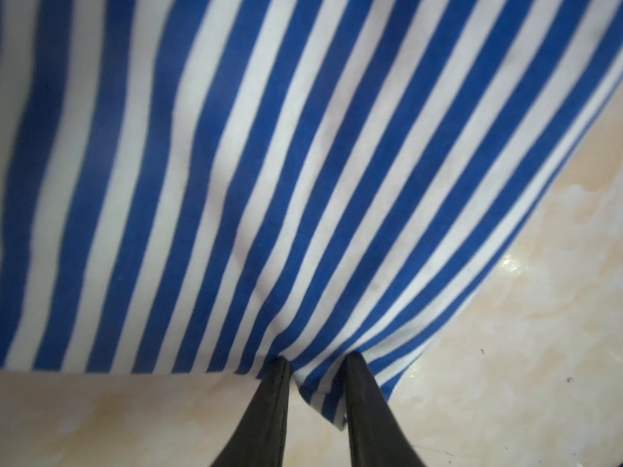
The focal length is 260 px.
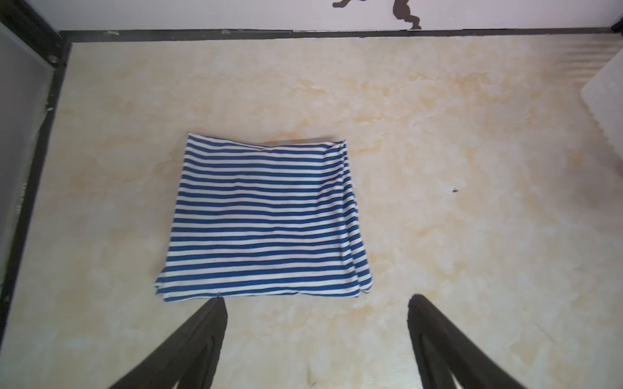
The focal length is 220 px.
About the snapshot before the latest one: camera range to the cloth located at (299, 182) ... 6.9 centimeters.
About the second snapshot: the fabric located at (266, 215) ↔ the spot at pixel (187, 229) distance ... 9.4 centimeters.
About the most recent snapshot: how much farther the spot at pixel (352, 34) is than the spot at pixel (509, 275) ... 12.4 centimeters.
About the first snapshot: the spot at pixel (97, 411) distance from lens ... 9.3 centimeters.
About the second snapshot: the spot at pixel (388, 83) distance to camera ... 37.3 centimeters.
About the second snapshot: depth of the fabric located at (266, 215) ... 27.6 centimeters.
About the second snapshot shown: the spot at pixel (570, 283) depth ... 29.4 centimeters.
